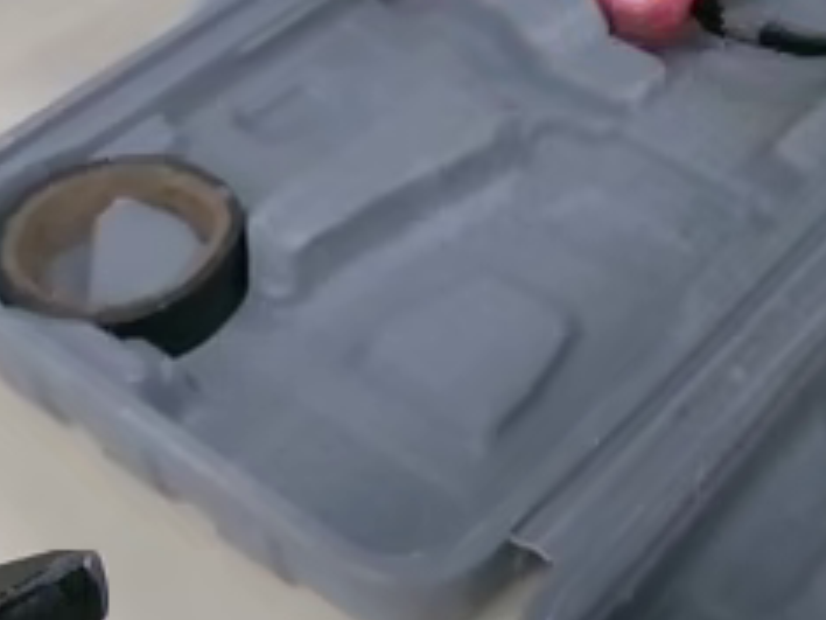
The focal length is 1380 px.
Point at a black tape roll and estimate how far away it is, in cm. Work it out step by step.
Position in the image: (61, 215)
Endpoints: (16, 209), (248, 278)
Size in pixels = √((248 − 16)² + (278 − 209)²) = 242 px
Physical size ≈ 4.4 cm
Depth = focal length × physical size ÷ size in pixels = 1380 × 4.4 ÷ 242 = 25.1 cm
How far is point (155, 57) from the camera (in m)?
0.260
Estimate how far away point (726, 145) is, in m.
0.263
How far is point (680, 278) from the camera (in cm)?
24.2
